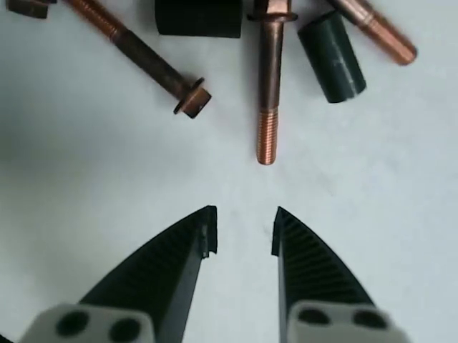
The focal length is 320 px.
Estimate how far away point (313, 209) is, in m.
0.180
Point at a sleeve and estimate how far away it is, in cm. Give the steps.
Position in the image: (331, 58)
Edge pixels: (317, 19), (349, 98)
Span in pixels = sqrt((349 - 317)**2 + (98 - 19)**2) = 85 px
Physical span ~ 3.6 cm
Depth = focal length * physical span / span in pixels = 320 * 3.6 / 85 = 13.6 cm
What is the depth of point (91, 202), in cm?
18.2
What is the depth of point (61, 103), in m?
0.159
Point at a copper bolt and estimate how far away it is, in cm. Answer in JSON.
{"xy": [269, 86], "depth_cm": 14.2}
